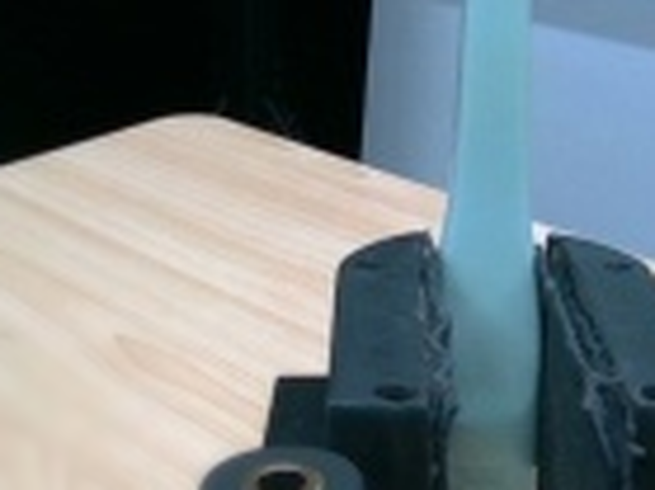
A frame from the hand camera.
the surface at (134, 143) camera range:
53.2 centimetres
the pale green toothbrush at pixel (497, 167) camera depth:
9.9 centimetres
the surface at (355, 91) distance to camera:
167.8 centimetres
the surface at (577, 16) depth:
149.3 centimetres
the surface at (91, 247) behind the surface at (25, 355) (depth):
7.8 centimetres
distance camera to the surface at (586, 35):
149.2 centimetres
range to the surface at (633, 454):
7.3 centimetres
